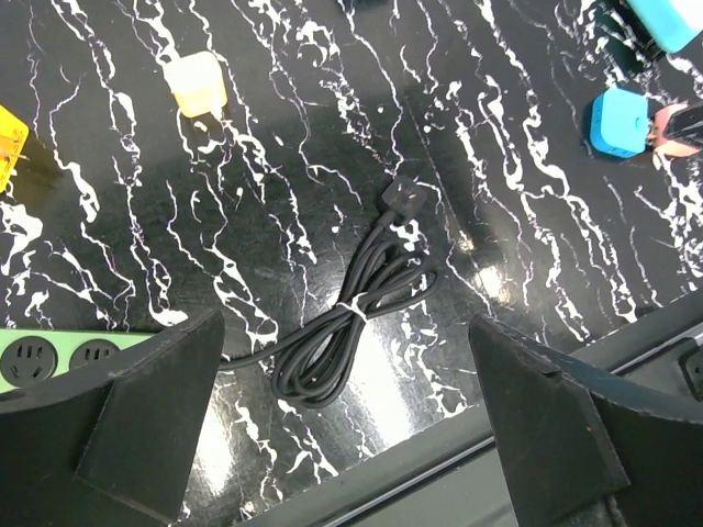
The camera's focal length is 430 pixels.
side-to-side offset of the light green power strip at [67, 340] from fingertips
A rough figure will do. 21 centimeters left
From this vantage point, how far off is the light green power strip at [67, 340]? A rough figure will do. 31 centimeters
